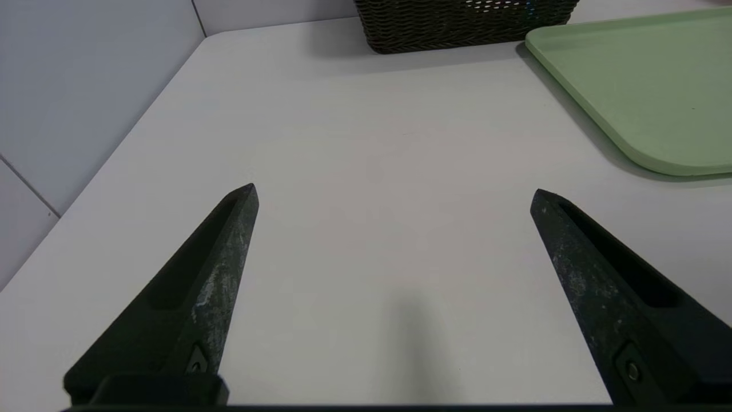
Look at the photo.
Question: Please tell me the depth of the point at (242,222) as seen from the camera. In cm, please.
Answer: About 10.7 centimeters.

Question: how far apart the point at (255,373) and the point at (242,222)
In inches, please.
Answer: About 4.2 inches.

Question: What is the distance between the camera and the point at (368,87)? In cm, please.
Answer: About 38.5 centimeters.

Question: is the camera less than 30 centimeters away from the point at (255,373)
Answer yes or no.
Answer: Yes.

